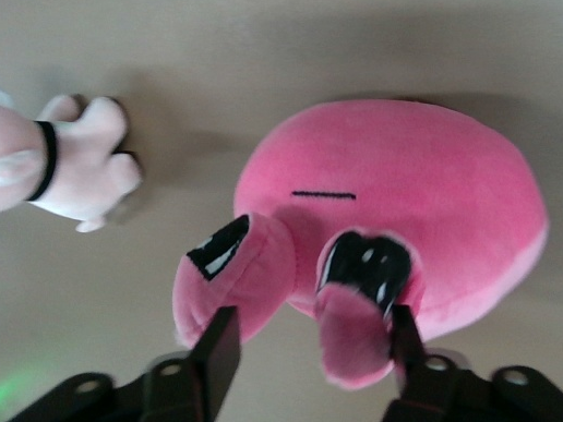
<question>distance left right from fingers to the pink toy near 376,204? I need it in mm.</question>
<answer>Right: 28 millimeters</answer>
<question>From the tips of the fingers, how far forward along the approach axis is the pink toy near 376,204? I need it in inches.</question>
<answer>About 1.6 inches</answer>
